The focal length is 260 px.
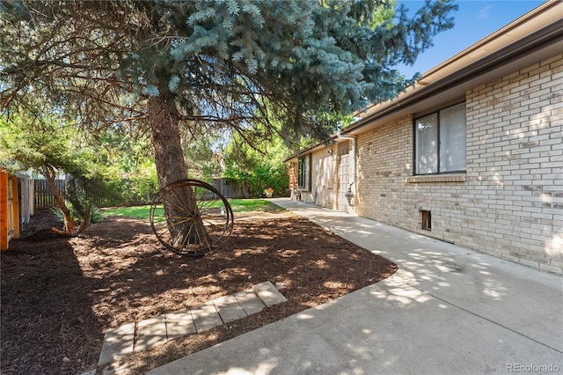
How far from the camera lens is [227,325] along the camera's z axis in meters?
2.40

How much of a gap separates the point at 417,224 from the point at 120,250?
6216 mm

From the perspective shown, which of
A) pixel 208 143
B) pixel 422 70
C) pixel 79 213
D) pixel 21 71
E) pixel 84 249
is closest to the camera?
pixel 21 71

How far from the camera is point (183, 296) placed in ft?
9.76

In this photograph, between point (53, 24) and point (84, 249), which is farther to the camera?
point (84, 249)

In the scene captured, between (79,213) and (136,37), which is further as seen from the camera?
(79,213)

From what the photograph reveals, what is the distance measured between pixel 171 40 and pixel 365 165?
664 cm

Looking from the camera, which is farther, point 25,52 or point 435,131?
point 435,131

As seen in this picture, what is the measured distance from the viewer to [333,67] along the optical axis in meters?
2.75

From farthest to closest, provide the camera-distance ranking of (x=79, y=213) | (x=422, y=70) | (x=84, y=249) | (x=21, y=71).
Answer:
(x=422, y=70), (x=79, y=213), (x=84, y=249), (x=21, y=71)

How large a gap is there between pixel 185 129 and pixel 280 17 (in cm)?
513

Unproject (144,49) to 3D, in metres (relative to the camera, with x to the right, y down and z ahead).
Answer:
(-1.53, -1.54, 2.90)

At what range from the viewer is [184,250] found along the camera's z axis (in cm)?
439

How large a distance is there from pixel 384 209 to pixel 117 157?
7823 mm

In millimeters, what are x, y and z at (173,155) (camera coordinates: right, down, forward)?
(-1935, -576, 4652)

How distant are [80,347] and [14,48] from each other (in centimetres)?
434

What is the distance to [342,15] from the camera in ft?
11.0

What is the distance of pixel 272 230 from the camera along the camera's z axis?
6.48 meters

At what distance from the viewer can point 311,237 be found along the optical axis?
5.64m

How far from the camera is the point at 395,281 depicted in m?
3.29

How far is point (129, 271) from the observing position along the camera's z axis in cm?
371

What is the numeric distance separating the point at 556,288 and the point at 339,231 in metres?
3.66

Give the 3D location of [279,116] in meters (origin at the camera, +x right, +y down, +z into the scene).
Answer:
(-0.04, -1.34, 4.90)
